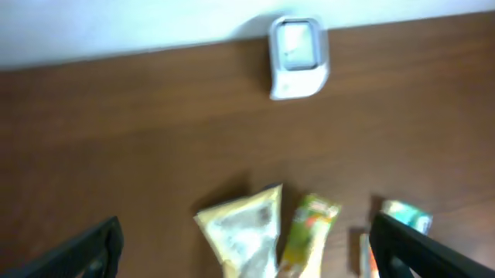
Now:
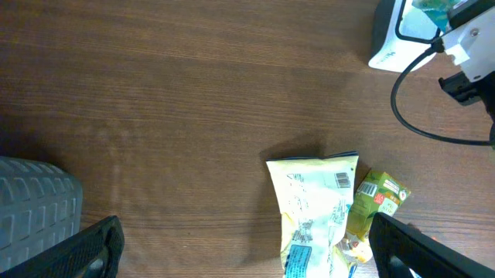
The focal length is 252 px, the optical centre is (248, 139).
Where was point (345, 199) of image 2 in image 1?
[270, 234]
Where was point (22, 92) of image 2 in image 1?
out of view
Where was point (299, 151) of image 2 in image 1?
[229, 195]
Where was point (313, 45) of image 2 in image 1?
[220, 93]
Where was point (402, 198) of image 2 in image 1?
[332, 215]
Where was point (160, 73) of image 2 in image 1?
[79, 156]
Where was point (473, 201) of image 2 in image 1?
[407, 195]
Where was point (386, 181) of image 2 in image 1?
[314, 202]
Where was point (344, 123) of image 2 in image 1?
[266, 157]
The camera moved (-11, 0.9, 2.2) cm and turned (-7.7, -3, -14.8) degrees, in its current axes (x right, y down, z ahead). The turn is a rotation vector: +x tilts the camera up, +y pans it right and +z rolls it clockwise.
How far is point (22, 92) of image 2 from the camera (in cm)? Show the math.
In image 1: out of view, so can't triangulate
Estimated depth ≈ 37.3 cm
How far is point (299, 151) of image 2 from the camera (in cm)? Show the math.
In image 1: (229, 195)
Lens distortion: small
With the camera's turn undone = (229, 195) rotated by (7.7, 3, 14.8) degrees = (233, 156)
Shift in x = 233 − 299 = -66 px
Pixels from centre = 233 − 248 = -15 px
Depth = (focal length × move right − pixels from centre × move ahead) / shift = (252 × (-11) − (-15) × 2.2) / (-66) = (-2772 − (-33)) / (-66) = -2739 / (-66) = 41.5 cm
